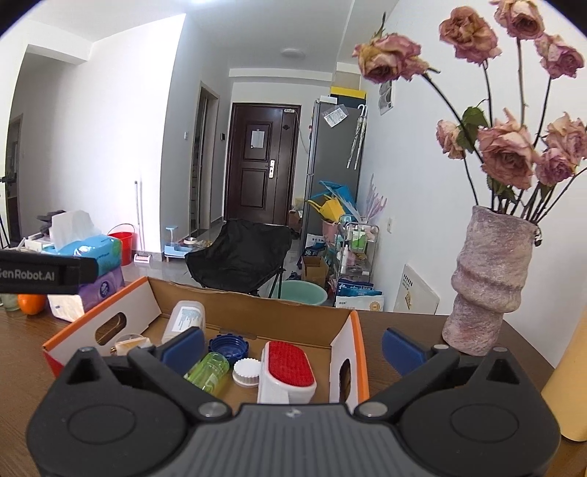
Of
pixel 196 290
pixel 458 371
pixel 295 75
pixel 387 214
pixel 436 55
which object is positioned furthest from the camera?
pixel 295 75

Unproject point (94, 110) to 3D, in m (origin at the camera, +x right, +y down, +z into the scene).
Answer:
(-2.210, -1.698, 2.025)

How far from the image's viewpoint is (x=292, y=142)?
4.165m

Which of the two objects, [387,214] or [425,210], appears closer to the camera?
[425,210]

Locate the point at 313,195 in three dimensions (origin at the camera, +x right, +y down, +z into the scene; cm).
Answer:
(18.8, -73.1, 281.2)

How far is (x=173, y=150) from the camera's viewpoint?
250.3 centimetres

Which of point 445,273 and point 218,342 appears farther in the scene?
point 445,273

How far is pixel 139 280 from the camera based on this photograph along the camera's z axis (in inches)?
14.50

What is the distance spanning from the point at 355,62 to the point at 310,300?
3020 millimetres

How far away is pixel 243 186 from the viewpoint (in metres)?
4.429

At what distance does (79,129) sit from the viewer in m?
2.085

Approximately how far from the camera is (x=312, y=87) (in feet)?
12.402

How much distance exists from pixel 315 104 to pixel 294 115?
5.571 feet

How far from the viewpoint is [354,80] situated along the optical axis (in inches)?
113.19

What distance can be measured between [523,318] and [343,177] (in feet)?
8.226

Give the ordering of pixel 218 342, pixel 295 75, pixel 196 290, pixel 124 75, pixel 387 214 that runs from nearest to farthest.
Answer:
pixel 218 342 < pixel 196 290 < pixel 387 214 < pixel 124 75 < pixel 295 75

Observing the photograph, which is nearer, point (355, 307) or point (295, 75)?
point (355, 307)

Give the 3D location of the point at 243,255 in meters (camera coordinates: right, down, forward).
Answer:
(-0.314, -0.058, 1.639)

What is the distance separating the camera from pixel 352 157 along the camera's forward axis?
8.779 ft

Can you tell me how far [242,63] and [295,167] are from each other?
1980 millimetres

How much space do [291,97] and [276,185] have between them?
152.7 centimetres

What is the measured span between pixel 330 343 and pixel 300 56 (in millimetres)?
4001

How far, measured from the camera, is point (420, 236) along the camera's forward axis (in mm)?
1220
